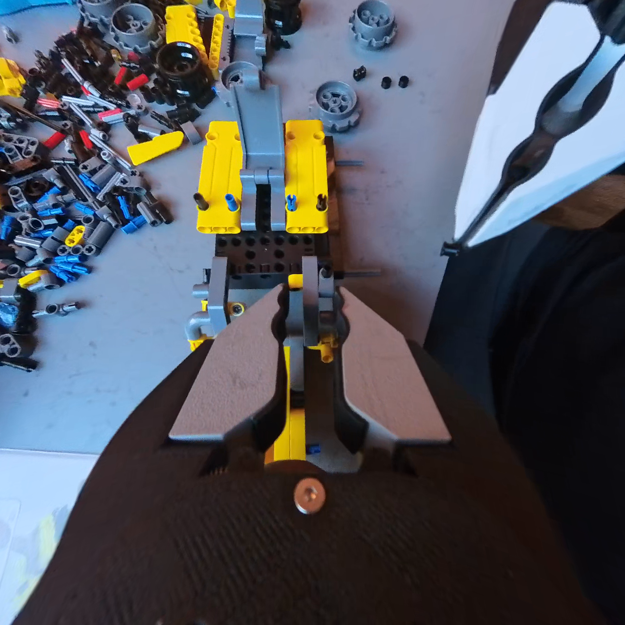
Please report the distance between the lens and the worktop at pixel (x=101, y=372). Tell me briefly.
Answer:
Its depth is about 0.156 metres.
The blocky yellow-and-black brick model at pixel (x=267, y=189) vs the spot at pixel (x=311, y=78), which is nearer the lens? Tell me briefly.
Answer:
Closer: the blocky yellow-and-black brick model at pixel (x=267, y=189)
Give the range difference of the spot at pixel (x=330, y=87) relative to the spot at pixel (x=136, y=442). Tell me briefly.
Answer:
0.131 metres.
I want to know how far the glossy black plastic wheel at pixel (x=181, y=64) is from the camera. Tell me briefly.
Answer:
That's 0.189 metres.
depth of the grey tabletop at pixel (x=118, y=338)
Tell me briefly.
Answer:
0.161 metres, roughly.
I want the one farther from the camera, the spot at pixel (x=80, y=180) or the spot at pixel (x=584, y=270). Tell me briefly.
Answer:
The farther one is the spot at pixel (x=584, y=270).
